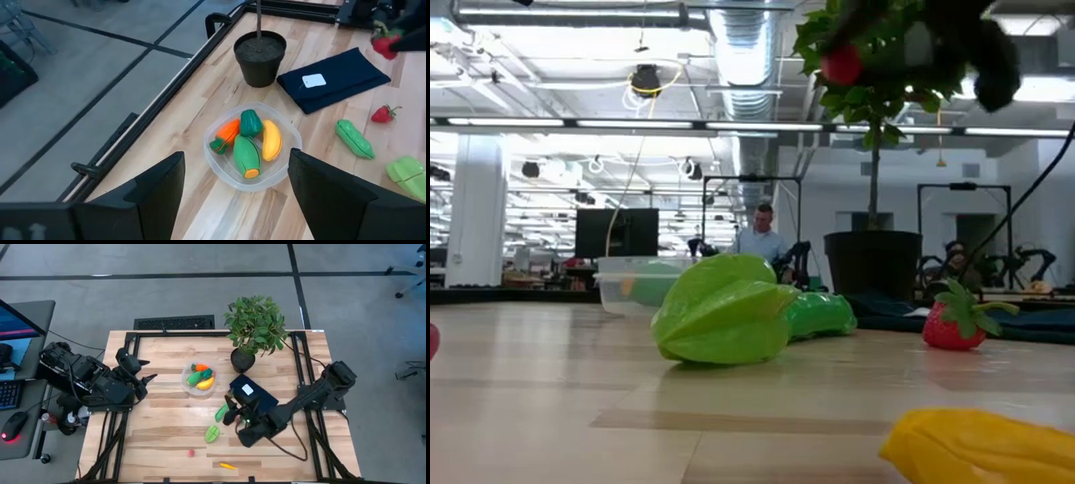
Prompt: Let me know whether the cucumber @ (x=246, y=156) is farther from the camera than 77 cm. (yes/no)
Response: no

Prompt: Is the separation between the orange carrot @ (x=226, y=134) and the camera under 23 cm? (yes/no)
Response: no

Prompt: Depth reading at pixel (x=394, y=159)? No need to be exact.
Response: 40 cm

Prompt: Give me the depth of the green pepper @ (x=251, y=123). No need to be exact.
Response: 43 cm

Prompt: Which object lies further away from the lens, the yellow banana @ (x=271, y=140) or pixel (x=401, y=43)?
Response: the yellow banana @ (x=271, y=140)

